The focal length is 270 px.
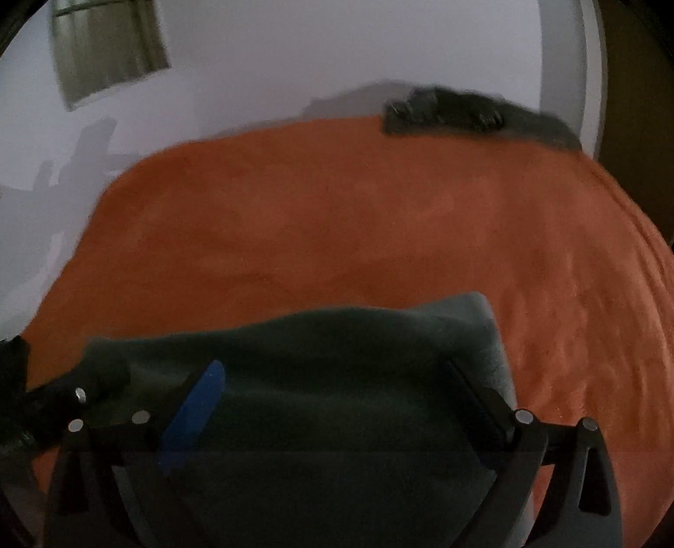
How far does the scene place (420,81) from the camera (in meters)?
0.75

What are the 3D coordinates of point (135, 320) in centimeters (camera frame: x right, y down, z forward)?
(-23.9, 5.3, 24.8)

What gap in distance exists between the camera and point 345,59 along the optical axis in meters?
0.72

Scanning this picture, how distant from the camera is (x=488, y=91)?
71.0cm

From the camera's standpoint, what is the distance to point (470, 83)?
707 millimetres

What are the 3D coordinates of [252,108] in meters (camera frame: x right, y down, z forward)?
(-0.331, -0.660, 0.881)

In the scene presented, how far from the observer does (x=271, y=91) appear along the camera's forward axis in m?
0.83

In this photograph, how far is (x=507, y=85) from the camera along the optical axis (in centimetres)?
66.9

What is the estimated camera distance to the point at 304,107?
0.88 meters

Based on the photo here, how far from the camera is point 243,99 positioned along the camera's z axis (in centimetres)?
85.2

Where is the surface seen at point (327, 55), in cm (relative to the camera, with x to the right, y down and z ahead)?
(-2.9, -78.0, 71.6)

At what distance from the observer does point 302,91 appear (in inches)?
32.55
